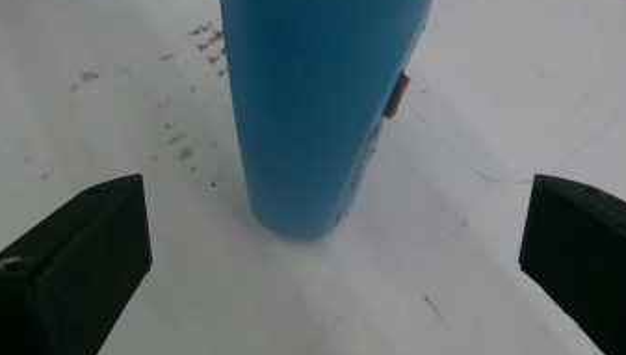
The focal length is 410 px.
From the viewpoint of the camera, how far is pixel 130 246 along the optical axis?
8.5cm

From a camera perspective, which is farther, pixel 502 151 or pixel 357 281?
pixel 502 151

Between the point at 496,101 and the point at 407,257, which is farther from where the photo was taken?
the point at 496,101

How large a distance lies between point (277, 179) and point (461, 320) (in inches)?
4.40

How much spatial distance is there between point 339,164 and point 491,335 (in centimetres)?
11.7

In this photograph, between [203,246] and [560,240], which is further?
[203,246]

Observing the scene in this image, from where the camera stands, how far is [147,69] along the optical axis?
222 millimetres

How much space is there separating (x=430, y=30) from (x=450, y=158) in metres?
0.086

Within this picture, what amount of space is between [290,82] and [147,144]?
136 millimetres

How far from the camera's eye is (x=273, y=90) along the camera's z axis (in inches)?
3.88

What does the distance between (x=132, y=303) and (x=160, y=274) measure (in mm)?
17

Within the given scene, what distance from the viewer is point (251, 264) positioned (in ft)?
0.610

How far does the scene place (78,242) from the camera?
0.067 meters

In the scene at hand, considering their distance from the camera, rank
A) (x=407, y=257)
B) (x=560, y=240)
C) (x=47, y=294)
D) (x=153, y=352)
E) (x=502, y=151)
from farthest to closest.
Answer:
(x=502, y=151) → (x=407, y=257) → (x=153, y=352) → (x=560, y=240) → (x=47, y=294)

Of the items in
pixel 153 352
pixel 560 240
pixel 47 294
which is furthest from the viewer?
pixel 153 352

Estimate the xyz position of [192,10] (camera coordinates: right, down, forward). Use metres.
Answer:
(-0.074, -0.102, 0.240)

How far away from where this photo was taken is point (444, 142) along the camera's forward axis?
218 mm

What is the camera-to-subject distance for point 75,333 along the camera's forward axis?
0.217 feet

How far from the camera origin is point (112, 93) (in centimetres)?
21.4

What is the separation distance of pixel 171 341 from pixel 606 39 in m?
0.300

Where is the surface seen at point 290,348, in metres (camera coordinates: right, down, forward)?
(-0.010, 0.073, 0.174)

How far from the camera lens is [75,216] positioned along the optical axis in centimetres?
7.3

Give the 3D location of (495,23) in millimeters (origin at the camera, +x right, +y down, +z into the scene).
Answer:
(114, -97, 253)
